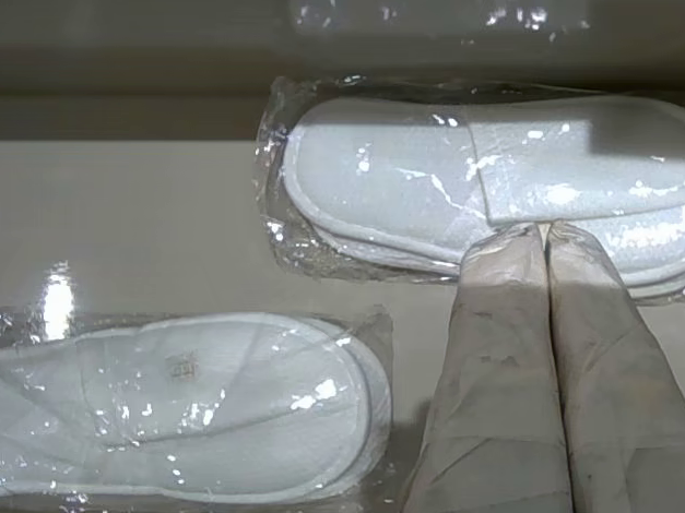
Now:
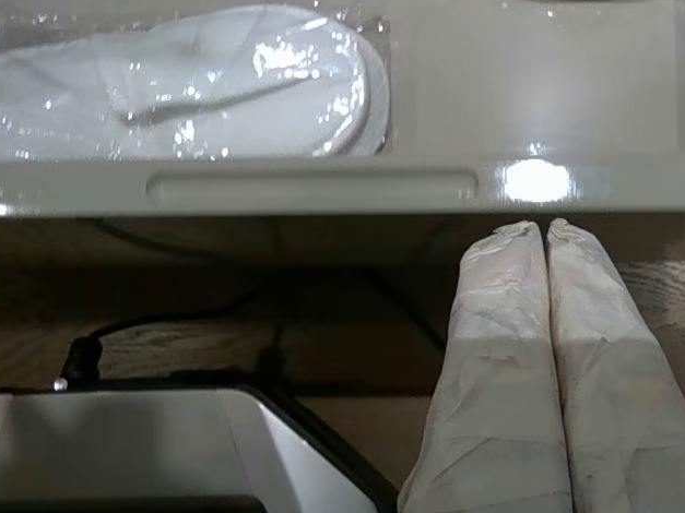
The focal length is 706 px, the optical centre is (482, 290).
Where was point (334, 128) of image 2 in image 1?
[334, 456]
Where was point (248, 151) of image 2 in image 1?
[243, 482]
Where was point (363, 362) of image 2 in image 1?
out of view
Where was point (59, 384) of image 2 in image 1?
out of view
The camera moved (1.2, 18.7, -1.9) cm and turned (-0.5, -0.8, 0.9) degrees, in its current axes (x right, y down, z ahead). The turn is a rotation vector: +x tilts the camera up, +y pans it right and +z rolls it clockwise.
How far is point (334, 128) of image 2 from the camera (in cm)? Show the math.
Same point in image 1: (334, 456)
Lens distortion: small
With the camera's turn undone = (334, 456) rotated by (0.5, 0.8, -0.9) degrees = (347, 451)
Parallax in y = 451 - 128 = 323 px
Pixels from centre = 451 - 290 = 161 px
Depth = (focal length * move down - pixels from centre * move ahead) / parallax = (706 * 18.7 - 161 * (-1.9)) / 323 = (13202.2 - (-305.9)) / 323 = 13508.1 / 323 = 41.8 cm
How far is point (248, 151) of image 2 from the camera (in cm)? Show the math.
Same point in image 1: (243, 482)
Lens distortion: small
With the camera's turn undone = (243, 482) rotated by (0.5, 0.8, -0.9) degrees = (257, 478)
Parallax in y = 478 - 151 = 327 px
Pixels from centre = 478 - 290 = 188 px
Depth = (focal length * move down - pixels from centre * move ahead) / parallax = (706 * 18.7 - 188 * (-1.9)) / 327 = (13202.2 - (-357.2)) / 327 = 13559.4 / 327 = 41.5 cm
